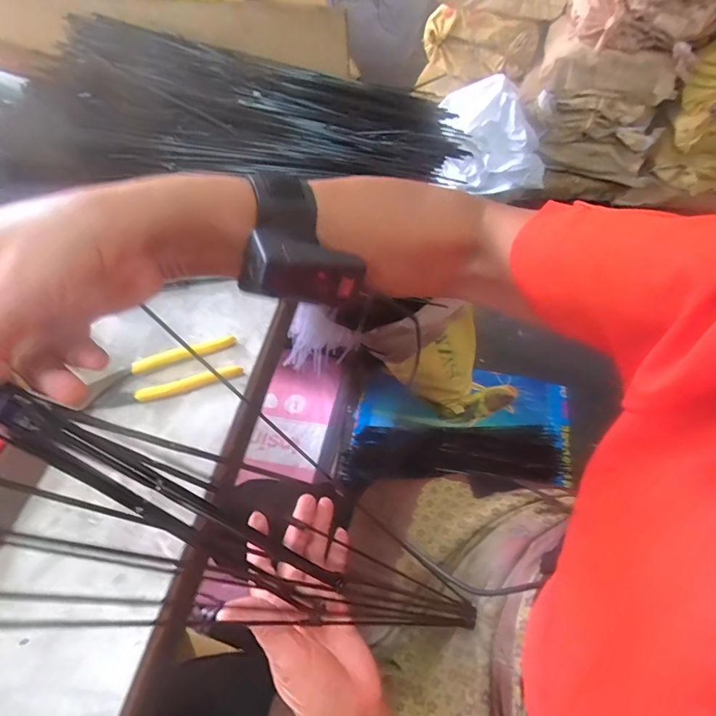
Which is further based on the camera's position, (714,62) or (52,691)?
(714,62)

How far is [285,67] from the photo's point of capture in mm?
645

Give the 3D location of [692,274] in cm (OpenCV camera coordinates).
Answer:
(15.2, -3.8, 19.4)

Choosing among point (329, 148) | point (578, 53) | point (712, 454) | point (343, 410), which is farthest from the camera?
point (578, 53)

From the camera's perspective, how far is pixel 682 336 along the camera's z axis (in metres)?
0.196

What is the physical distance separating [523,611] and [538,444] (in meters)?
0.844

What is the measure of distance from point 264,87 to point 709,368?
2.092 ft

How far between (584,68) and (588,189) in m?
0.427

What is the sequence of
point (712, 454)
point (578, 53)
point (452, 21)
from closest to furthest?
point (712, 454)
point (578, 53)
point (452, 21)

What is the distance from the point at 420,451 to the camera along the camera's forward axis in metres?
1.120

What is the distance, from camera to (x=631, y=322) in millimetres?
219

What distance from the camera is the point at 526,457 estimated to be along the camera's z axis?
112.6cm

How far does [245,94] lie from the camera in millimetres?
587

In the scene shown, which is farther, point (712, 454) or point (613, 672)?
point (613, 672)

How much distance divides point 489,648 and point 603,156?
5.860ft

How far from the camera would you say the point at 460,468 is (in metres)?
1.107

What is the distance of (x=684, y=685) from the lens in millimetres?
197

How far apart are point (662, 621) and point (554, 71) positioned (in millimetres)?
1819

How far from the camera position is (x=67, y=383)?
21.2 cm

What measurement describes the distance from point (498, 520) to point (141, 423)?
0.391 meters

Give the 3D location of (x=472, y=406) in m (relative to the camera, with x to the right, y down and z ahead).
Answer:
(0.337, 0.142, 1.259)

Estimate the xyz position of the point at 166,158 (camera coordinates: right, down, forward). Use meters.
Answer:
(-0.230, -0.240, 0.515)
